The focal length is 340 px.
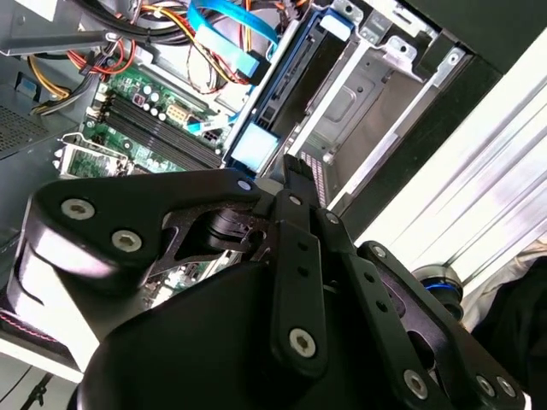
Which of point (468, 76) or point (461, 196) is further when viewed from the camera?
point (461, 196)

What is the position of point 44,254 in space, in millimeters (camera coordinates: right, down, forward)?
(-47, 10, 68)

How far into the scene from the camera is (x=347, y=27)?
0.172m

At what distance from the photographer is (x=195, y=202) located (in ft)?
0.316

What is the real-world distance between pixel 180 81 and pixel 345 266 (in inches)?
12.08

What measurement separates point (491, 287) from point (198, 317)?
2.558ft

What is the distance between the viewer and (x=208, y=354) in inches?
2.45

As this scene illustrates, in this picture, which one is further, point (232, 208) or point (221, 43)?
point (221, 43)

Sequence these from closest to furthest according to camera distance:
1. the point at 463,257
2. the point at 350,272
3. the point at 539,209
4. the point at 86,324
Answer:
the point at 86,324, the point at 350,272, the point at 539,209, the point at 463,257

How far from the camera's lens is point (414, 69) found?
17.5 cm

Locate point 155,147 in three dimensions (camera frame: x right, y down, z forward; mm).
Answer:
(-126, -60, 364)

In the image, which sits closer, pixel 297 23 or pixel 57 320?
pixel 57 320

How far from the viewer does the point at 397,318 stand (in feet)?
0.279

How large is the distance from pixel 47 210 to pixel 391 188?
0.175m

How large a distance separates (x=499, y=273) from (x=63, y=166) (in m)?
0.770

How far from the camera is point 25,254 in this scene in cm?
7.2

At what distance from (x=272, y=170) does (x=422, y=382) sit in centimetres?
16.8

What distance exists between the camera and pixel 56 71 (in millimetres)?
350

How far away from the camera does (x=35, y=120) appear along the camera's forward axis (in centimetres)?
34.2

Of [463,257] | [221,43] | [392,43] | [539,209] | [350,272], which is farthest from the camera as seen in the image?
[463,257]

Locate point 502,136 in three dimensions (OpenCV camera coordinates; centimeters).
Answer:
(23.9, -7.0, 34.8)

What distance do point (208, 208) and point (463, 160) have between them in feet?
1.148

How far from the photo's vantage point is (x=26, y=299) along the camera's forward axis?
77mm
